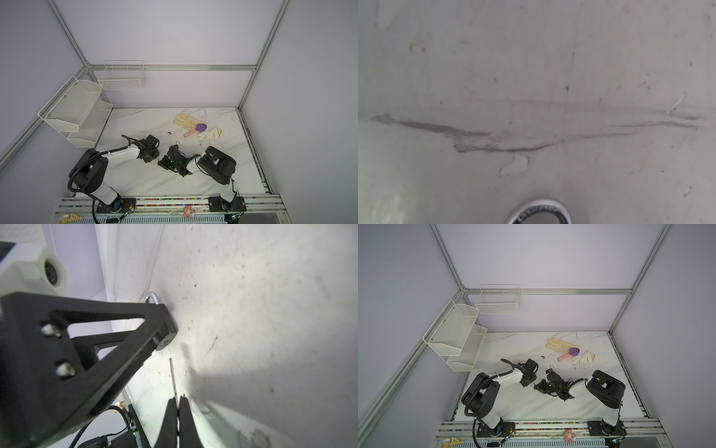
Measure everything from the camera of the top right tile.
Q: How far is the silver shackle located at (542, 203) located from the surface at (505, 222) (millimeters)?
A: 15 millimeters.
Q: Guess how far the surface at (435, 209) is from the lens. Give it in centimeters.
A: 8.4 centimeters.
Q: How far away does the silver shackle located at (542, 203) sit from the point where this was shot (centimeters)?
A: 9.1 centimeters.
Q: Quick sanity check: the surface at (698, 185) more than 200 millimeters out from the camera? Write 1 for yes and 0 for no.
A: 0
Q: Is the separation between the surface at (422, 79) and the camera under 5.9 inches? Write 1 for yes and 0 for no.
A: 1
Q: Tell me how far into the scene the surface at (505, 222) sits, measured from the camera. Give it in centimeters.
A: 8.9 centimeters.
